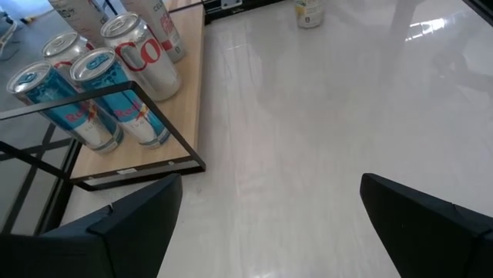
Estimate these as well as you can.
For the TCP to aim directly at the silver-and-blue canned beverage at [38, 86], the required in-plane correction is 0.247 metres to the left and 0.019 metres up.
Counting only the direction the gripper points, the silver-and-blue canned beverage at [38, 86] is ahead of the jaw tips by 0.184 metres.
